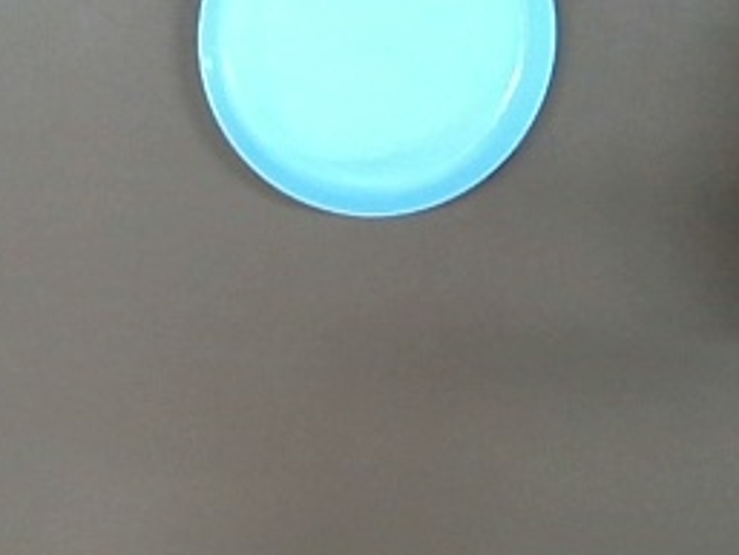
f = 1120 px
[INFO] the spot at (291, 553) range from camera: 66 centimeters
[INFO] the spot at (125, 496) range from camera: 64 centimeters
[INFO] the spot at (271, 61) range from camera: 59 centimeters
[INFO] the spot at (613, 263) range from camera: 63 centimeters
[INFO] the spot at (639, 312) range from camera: 64 centimeters
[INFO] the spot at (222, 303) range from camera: 62 centimeters
